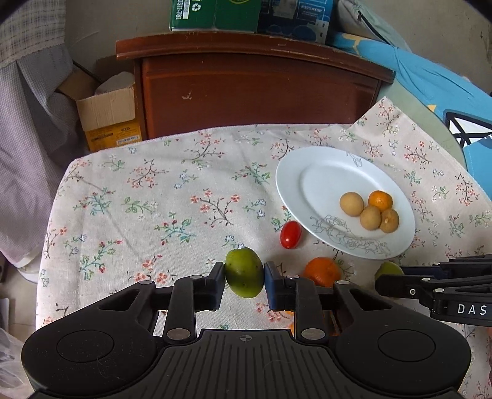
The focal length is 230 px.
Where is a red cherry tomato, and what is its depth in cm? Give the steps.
Pixel: (291, 232)
Endpoints: (286, 248), (294, 220)
Size in the image = √((294 - 286)² + (248 - 220)²) = 29 px
Physical size ≈ 2.9 cm
Distance from the camera = focal length · physical size / size in the image = 230 · 2.9 / 29 = 23.0 cm
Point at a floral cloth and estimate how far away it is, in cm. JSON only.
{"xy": [159, 209], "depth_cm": 24.0}
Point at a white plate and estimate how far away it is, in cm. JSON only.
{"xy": [313, 178], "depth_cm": 30.0}
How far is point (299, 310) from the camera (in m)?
0.075
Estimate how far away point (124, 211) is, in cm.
23.2
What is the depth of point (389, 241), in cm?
23.2
